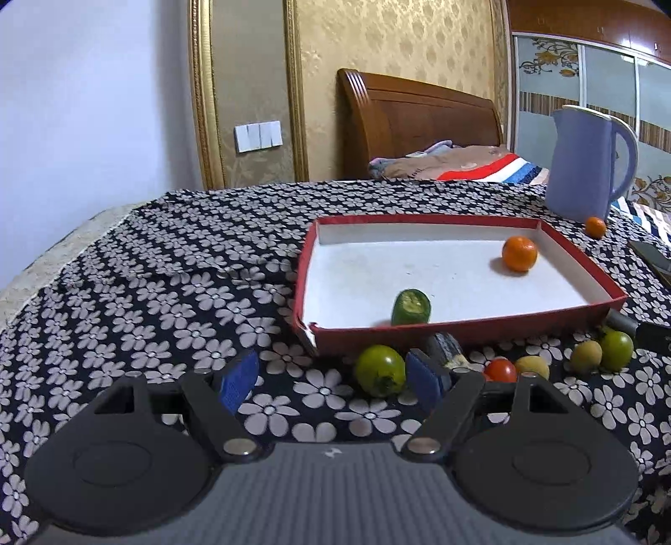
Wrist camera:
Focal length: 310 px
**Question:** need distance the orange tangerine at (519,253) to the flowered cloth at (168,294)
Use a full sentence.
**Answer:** Measured point to point, the orange tangerine at (519,253) and the flowered cloth at (168,294) are 388 mm apart.

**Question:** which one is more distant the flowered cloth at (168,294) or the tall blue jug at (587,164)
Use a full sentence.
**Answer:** Between the tall blue jug at (587,164) and the flowered cloth at (168,294), the one that lies farther from the camera is the tall blue jug.

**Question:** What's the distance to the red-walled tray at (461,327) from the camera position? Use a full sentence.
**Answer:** The estimated depth of the red-walled tray at (461,327) from the camera is 208 mm.

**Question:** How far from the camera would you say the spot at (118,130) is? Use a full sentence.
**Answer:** From the viewpoint of this photo, the spot at (118,130) is 705 mm away.

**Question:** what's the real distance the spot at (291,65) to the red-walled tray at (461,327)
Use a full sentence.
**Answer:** The segment joining the spot at (291,65) and the red-walled tray at (461,327) has a length of 1091 mm.

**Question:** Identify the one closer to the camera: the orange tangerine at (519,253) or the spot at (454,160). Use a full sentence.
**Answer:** Comparing how far the orange tangerine at (519,253) and the spot at (454,160) are from the camera, the nearer is the orange tangerine at (519,253).

